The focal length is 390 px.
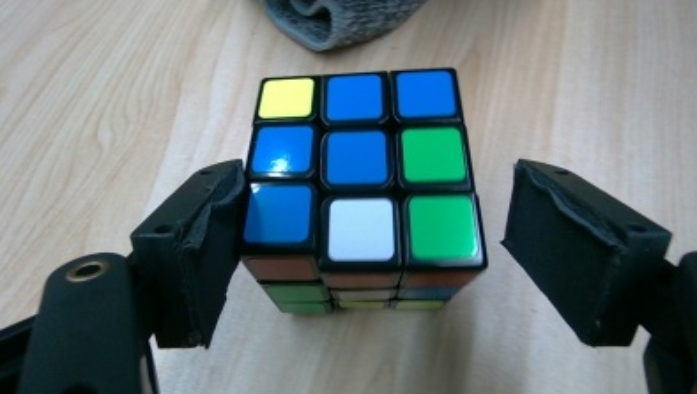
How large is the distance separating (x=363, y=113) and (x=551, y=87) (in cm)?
11.9

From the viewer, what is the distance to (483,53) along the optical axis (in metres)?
0.181

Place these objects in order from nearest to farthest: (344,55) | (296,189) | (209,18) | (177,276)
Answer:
(177,276)
(296,189)
(344,55)
(209,18)

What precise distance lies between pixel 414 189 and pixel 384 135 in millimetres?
15

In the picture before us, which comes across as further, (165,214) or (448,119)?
(448,119)

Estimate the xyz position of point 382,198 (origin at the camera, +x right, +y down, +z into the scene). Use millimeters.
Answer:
(7, 0, 82)

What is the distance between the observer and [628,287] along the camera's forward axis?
62 millimetres

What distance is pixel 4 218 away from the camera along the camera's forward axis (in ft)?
0.553

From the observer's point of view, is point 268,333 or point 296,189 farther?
point 268,333

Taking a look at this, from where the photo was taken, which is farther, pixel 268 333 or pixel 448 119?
pixel 268 333

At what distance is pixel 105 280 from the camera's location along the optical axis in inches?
2.29

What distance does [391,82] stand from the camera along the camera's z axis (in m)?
0.095

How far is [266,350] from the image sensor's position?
132 millimetres

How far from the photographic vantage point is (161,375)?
0.433ft

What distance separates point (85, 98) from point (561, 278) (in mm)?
224

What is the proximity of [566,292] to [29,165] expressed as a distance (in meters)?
0.222

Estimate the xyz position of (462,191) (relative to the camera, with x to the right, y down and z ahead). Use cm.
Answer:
(2.4, -0.1, 8.1)

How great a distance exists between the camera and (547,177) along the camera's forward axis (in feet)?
0.266

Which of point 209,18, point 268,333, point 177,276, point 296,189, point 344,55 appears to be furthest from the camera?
point 209,18

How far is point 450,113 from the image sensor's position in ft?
0.293

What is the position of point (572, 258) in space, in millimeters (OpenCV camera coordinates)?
(42, 12, 72)

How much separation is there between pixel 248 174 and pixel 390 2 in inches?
5.13
